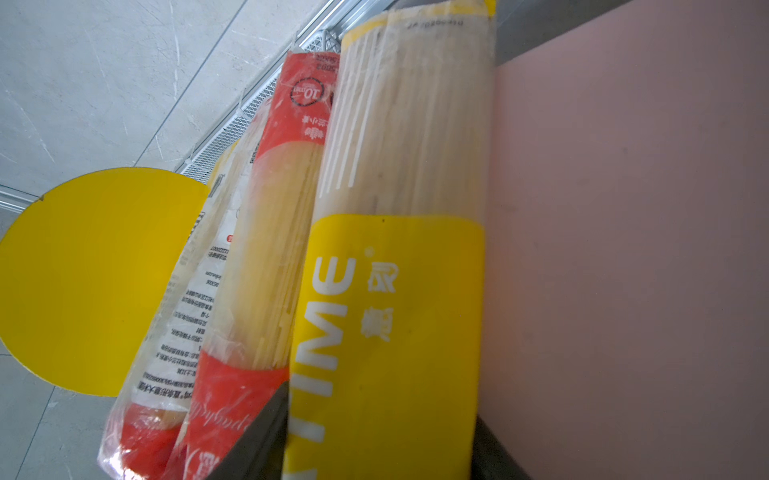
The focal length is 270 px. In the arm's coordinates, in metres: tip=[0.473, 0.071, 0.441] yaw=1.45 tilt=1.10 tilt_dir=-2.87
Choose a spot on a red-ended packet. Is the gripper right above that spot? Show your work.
Red-ended packet: pixel (246, 342)
Spot straight below the gripper: (365, 393)
Error right in the image ≈ -0.054 m
Error up in the image ≈ 0.020 m
Image right, in the arm's axes = (cos(yaw), sin(yaw)) = (cos(1.45), sin(1.45)) = (0.121, 0.993)
Image up, in the arm's axes = (-sin(yaw), cos(yaw)) = (-0.993, 0.121)
Move = error right * image right + error up * image up = -0.054 * (0.121, 0.993) + 0.020 * (-0.993, 0.121) = (-0.026, -0.051) m
Goal = tip + move = (0.473, 0.071) + (-0.026, -0.051) = (0.447, 0.020) m
Distance to move = sqrt((-0.026)^2 + (-0.051)^2) = 0.057 m
Lined up (within 0.02 m)? 0.057 >= 0.02, so no
